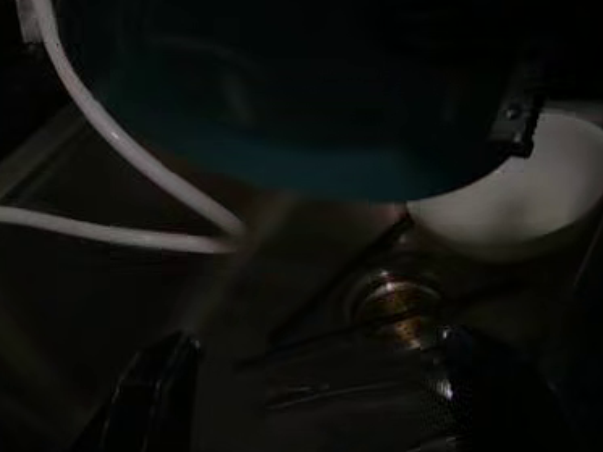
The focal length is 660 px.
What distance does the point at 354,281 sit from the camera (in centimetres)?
53.5

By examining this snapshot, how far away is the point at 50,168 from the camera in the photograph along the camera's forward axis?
1.457 feet

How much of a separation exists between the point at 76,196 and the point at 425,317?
270mm

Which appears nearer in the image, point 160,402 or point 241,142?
point 160,402

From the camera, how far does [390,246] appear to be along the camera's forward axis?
1.795 ft

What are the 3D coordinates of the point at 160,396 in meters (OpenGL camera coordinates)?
(-0.019, -0.023, -0.085)

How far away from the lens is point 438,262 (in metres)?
0.509

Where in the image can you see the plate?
[282,71]

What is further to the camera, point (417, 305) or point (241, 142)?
point (417, 305)

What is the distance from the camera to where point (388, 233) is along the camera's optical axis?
0.556 meters

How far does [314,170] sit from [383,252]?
27.0 cm

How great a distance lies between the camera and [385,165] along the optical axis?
270 mm

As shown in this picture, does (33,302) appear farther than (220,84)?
Yes

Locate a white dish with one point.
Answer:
[516,204]

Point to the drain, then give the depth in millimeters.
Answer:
(387, 299), 521 millimeters

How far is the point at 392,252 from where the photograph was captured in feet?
1.778

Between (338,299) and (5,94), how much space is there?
30.6 centimetres

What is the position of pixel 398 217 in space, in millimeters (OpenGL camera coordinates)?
(83, 7, -564)

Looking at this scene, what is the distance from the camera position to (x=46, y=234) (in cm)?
43.5

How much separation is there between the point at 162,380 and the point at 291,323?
0.431 meters
